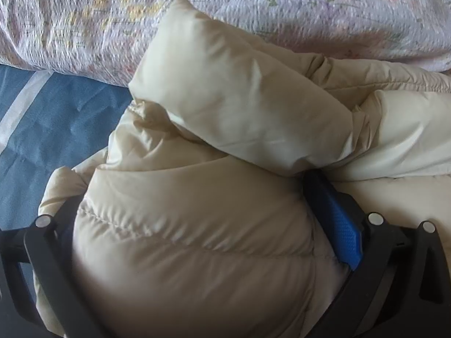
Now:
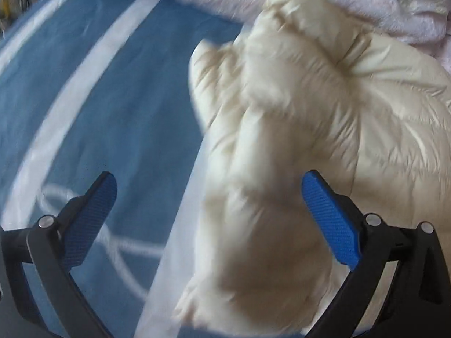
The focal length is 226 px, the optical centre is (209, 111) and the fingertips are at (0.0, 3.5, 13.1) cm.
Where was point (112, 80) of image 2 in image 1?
out of view
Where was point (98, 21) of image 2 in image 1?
out of view
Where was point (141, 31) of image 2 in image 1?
[21, 128]
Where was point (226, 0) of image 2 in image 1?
[98, 63]
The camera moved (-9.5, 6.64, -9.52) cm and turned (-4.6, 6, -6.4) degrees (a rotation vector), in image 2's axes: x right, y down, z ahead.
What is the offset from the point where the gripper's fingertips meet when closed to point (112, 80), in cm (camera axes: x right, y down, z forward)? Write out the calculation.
In image 1: out of view, so can't triangulate
Depth ≈ 17.8 cm
Right of the camera ≈ -8.3 cm
Down from the camera ≈ -2.6 cm
Offset = (right, down, depth) − fingertips = (-8.3, -2.6, 17.8) − (0.0, 3.5, 13.1) = (-8.3, -6.1, 4.7) cm
If I closed now, would that point be between the fingertips? no
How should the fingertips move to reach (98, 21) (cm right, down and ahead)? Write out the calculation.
In image 1: out of view, so can't triangulate
Depth ≈ 20.7 cm
Right of the camera ≈ -11.8 cm
Down from the camera ≈ -9.6 cm
Offset = (right, down, depth) − fingertips = (-11.8, -9.6, 20.7) − (0.0, 3.5, 13.1) = (-11.8, -13.1, 7.6) cm
If I closed now, would that point be between the fingertips? no
